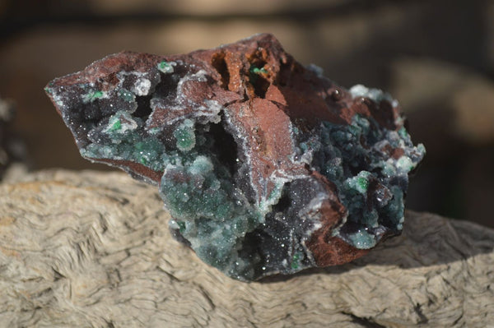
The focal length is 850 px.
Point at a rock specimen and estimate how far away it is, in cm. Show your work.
Location: (249, 153)
Edges: (48, 84), (401, 202)
Size in the image = sqrt((401 - 48)^2 + (202 - 84)^2) = 372 px
True size ≈ 9.8 cm
Distance from the camera = focal length * true size / size in the image = 850 * 9.8 / 372 = 22.4 cm
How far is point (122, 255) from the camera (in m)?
0.246
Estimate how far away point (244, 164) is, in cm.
22.4
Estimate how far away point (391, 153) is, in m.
0.240
